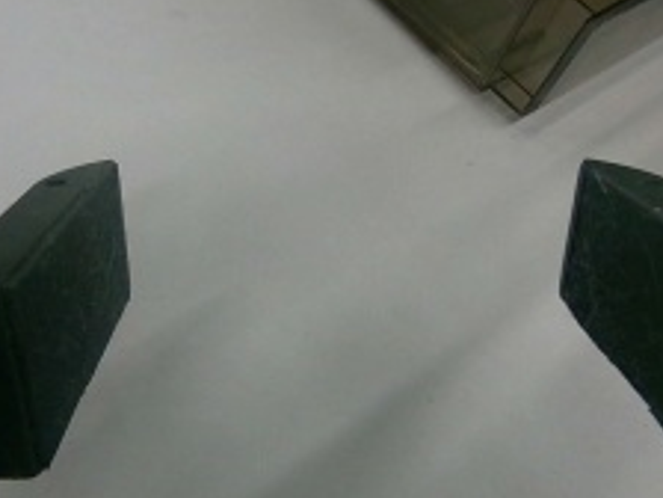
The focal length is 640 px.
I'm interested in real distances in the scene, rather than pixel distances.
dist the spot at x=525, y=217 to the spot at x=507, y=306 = 0.025 meters
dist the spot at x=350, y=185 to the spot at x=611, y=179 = 0.063 meters
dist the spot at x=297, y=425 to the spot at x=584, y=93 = 0.124 meters
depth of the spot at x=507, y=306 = 0.137 meters
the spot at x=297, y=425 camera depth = 0.115 meters
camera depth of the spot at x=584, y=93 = 0.179 meters
